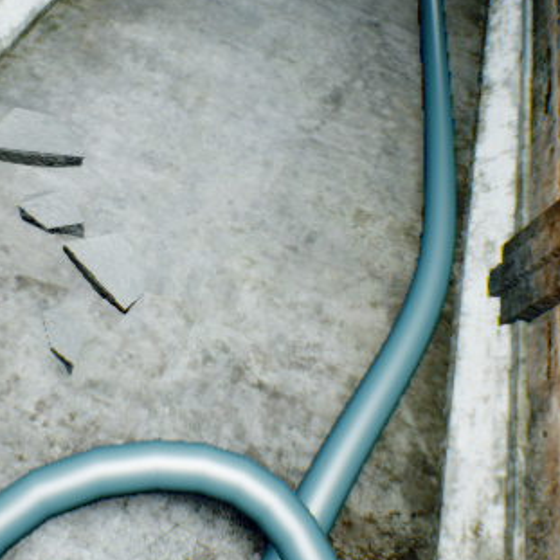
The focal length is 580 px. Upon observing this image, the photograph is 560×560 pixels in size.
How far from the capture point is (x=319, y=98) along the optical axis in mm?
1954

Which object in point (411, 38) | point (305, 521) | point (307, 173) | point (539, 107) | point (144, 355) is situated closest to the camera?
point (305, 521)

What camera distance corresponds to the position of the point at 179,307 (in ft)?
4.77

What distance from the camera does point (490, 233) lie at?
1.77 metres

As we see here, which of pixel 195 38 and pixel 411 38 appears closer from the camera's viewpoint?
pixel 195 38

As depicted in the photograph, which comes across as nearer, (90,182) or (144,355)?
(144,355)

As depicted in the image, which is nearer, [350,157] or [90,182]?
[90,182]

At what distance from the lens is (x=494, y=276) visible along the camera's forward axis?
65.1 inches

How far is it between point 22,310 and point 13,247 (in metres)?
0.17

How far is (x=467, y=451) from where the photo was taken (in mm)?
1455

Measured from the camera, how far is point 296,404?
144 centimetres

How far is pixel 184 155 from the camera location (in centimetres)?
167

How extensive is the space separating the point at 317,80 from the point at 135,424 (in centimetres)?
131

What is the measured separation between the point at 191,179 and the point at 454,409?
89 centimetres

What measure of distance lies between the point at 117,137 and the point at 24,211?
1.29ft

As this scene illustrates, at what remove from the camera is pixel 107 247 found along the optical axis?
1.42 meters

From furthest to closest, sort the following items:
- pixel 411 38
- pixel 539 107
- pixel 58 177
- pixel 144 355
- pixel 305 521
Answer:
1. pixel 411 38
2. pixel 539 107
3. pixel 58 177
4. pixel 144 355
5. pixel 305 521

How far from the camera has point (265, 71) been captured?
6.36ft

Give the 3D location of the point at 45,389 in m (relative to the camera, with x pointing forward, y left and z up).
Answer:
(1.26, 0.53, -0.24)

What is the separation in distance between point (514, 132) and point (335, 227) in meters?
0.71

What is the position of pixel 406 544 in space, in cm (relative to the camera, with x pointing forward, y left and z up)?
(139, -25, -55)

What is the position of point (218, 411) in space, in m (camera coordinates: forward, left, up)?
(1.37, 0.15, -0.29)

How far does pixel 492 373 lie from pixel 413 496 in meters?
0.34
